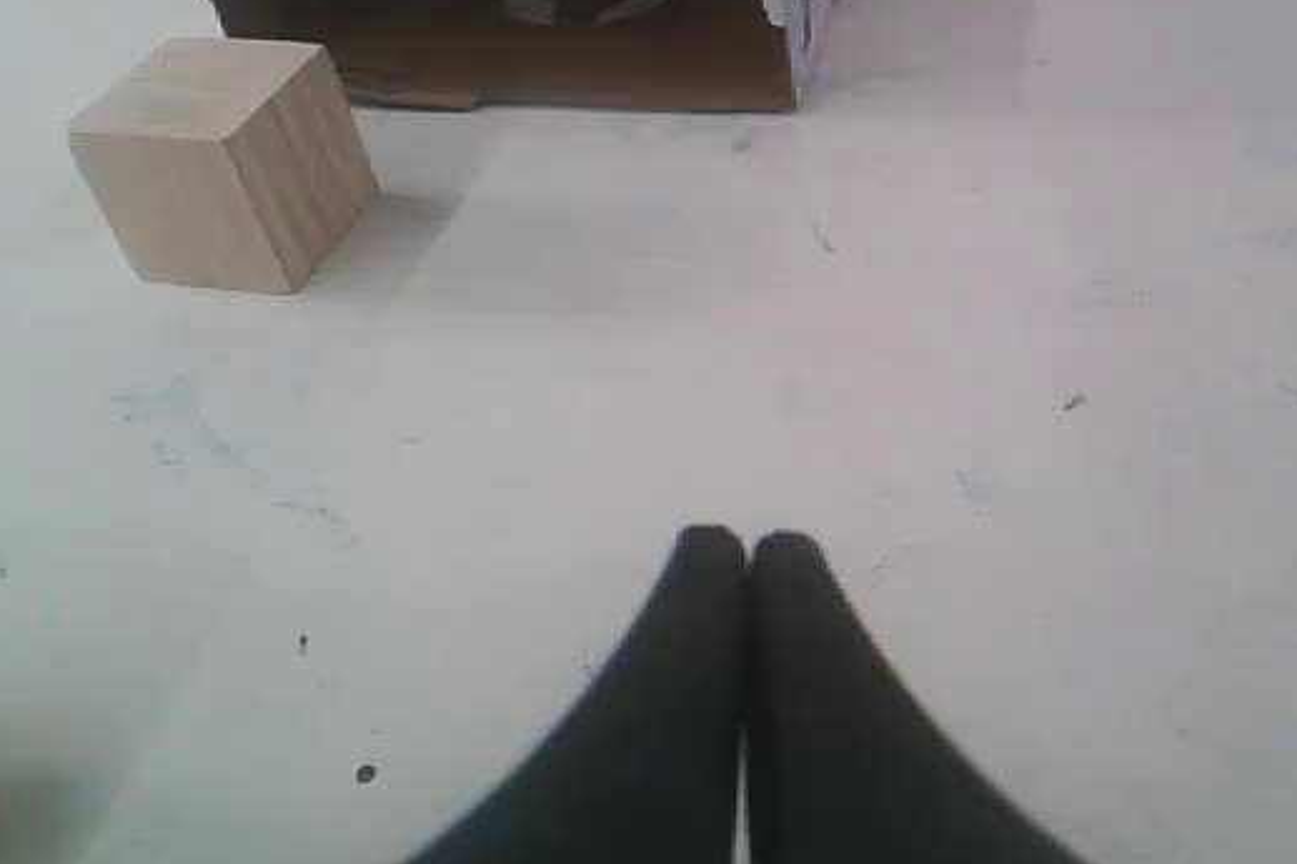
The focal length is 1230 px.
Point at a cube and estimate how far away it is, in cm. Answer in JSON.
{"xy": [226, 166], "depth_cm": 38.1}
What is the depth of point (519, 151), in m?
0.47
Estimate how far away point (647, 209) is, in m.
0.43
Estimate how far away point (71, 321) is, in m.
0.41
